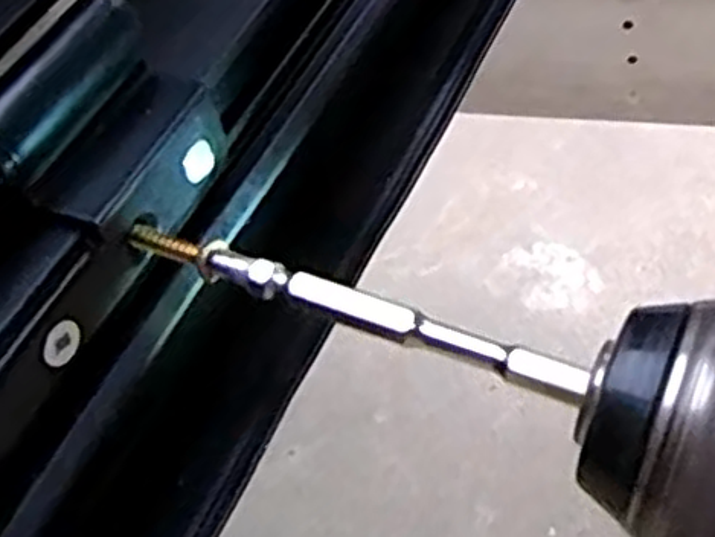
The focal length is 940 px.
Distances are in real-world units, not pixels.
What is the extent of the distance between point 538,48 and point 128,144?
210 mm

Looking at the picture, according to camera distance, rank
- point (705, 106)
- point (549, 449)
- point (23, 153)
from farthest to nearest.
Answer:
point (549, 449) > point (705, 106) > point (23, 153)

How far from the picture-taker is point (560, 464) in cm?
104.0

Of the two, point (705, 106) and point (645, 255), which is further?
point (645, 255)

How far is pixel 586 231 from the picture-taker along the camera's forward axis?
1198mm

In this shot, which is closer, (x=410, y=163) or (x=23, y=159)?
(x=23, y=159)

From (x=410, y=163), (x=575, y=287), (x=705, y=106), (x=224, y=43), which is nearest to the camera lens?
(x=224, y=43)

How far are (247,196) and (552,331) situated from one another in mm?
999

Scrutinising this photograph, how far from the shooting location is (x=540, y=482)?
103.4 centimetres

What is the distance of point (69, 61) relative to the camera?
0.553 ft

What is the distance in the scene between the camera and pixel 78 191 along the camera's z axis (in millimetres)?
168

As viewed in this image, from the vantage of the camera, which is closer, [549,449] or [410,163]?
[410,163]

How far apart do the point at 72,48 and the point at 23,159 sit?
0.077 feet

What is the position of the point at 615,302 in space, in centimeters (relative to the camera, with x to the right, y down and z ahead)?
(32.0, 4.3, 116.6)

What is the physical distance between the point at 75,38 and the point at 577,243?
1.069m

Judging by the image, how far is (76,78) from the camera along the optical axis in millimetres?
168

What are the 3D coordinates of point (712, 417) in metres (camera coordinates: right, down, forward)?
(0.046, 0.019, 0.121)

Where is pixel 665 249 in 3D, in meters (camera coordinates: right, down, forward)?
(0.393, -0.024, 1.196)

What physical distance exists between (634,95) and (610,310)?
84.2 cm

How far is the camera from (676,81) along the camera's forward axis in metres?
0.342

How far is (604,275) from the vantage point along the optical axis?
1.185 metres

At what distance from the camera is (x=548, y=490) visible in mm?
1022

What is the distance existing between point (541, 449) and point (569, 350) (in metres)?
0.145
